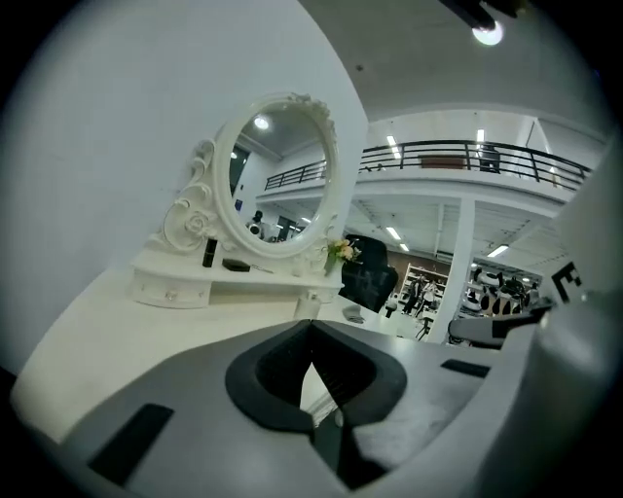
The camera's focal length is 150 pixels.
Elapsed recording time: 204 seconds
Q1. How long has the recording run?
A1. 204 seconds

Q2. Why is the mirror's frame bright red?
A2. It isn't; the frame is white.

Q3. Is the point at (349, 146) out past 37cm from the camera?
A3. Yes.

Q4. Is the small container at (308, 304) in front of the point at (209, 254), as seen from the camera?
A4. No.

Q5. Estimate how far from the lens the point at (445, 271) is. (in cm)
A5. 434cm.

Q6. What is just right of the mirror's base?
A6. A small bunch of flowers.

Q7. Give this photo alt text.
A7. A gripper's view of a white vanity table with an ornate oval mirror in a large room with a railed balcony.

